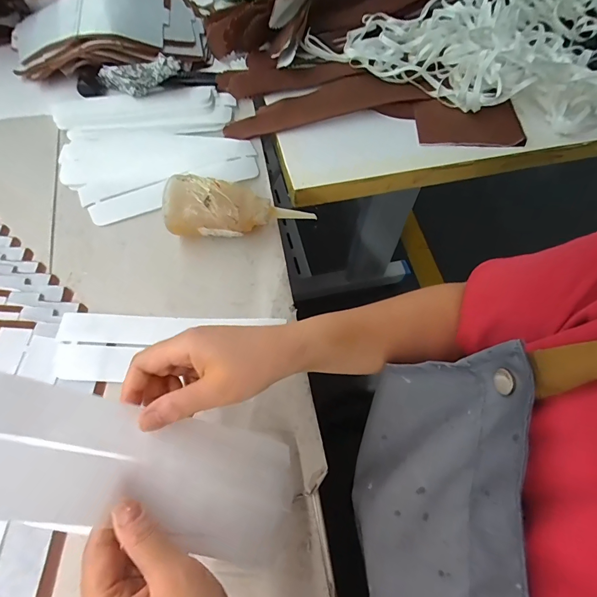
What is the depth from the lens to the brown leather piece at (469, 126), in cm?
51.1
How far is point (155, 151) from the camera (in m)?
0.485
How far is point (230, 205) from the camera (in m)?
0.382
